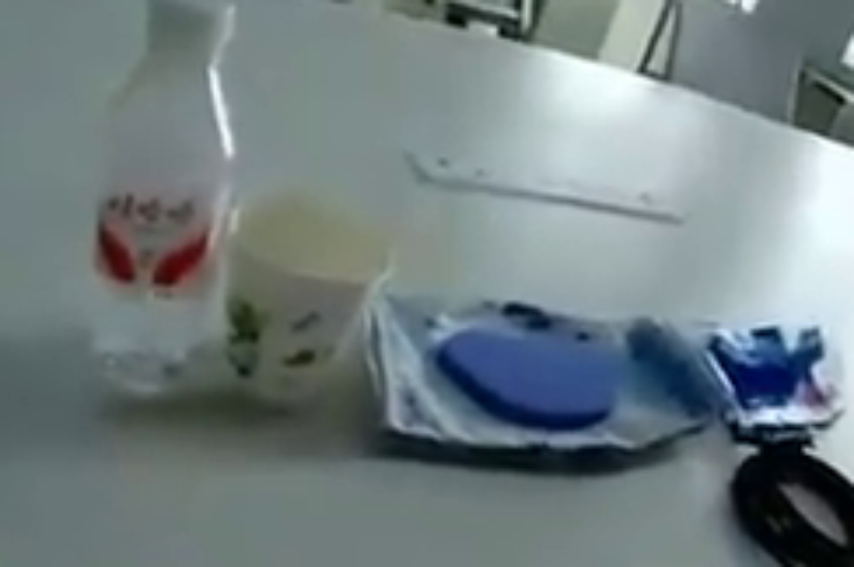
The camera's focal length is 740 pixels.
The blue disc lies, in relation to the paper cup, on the right side of it in the image.
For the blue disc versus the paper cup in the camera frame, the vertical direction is down.
